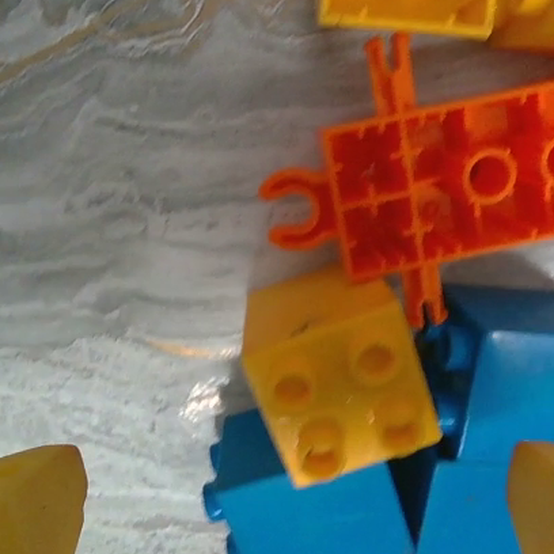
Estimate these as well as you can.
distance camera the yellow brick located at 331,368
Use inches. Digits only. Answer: 4.0
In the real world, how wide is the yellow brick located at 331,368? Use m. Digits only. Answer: 0.031
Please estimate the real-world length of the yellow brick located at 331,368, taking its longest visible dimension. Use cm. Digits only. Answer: 4.5
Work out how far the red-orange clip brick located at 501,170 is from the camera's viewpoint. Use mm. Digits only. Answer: 108
